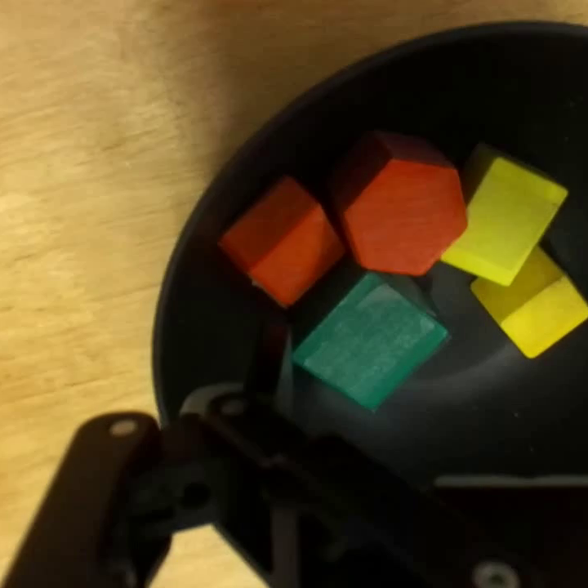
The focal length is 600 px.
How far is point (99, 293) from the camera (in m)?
0.206
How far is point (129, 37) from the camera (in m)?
0.173
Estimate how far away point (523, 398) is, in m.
0.231
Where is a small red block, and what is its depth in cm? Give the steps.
Location: (282, 242)
Endpoints: (249, 277), (322, 206)
Span in the image = sqrt((322 - 249)^2 + (277 - 206)^2) = 102 px
Real span: about 2.9 cm
Depth = focal length * real span / span in the image = 600 * 2.9 / 102 = 17.1 cm
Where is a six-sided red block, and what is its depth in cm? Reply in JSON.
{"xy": [404, 214], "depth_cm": 17.1}
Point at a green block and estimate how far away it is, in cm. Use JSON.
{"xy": [371, 342], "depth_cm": 19.2}
